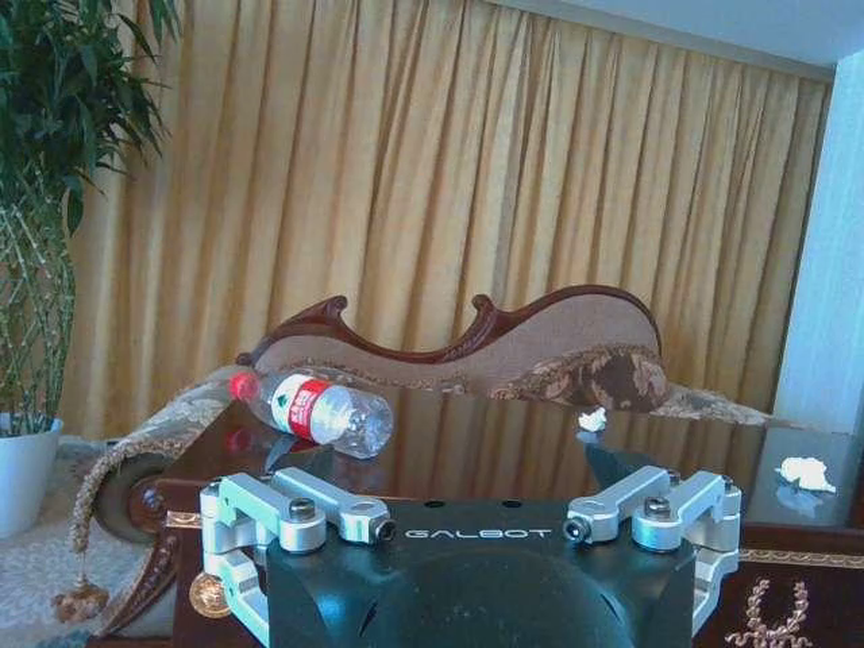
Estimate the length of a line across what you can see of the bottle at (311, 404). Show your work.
True size ≈ 6.0 cm
Edge pixels: (302, 437), (318, 380)
Size in the image = √((318 - 302)² + (437 - 380)²) = 59 px
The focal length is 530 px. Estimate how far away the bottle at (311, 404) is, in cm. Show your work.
Distance = focal length · true size / size in the image = 530 · 6.0 / 59 = 53.9 cm
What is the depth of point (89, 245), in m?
2.328
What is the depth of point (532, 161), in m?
2.668
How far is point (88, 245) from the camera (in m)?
2.328
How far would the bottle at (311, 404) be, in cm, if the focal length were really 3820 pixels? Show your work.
Distance = focal length · true size / size in the image = 3820 · 6.0 / 59 = 388.5 cm
